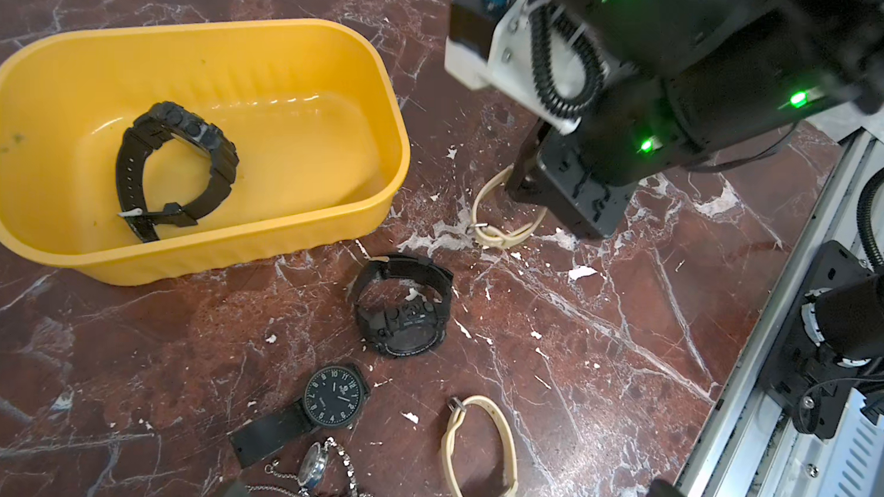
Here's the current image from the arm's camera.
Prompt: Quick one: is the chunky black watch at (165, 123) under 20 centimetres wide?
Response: yes

